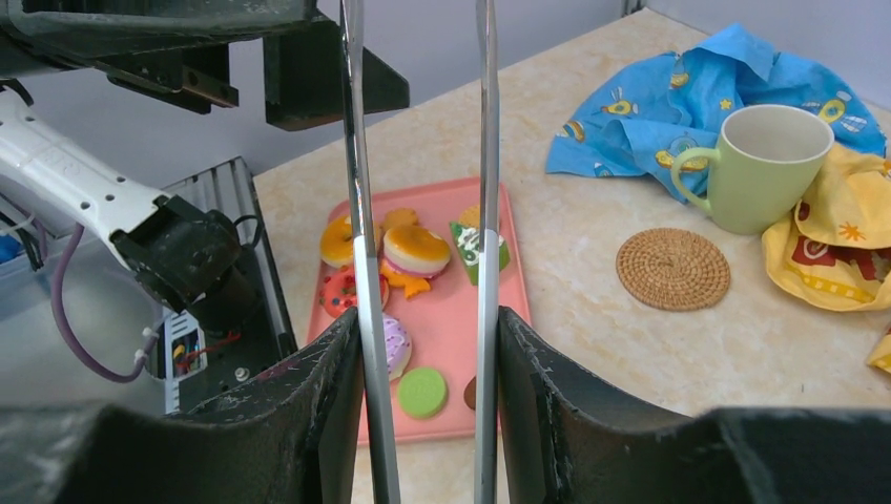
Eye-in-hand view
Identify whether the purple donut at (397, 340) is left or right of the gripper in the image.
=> left
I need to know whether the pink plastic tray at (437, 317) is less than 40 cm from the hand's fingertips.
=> Yes.
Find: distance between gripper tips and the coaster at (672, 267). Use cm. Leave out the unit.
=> 35.9
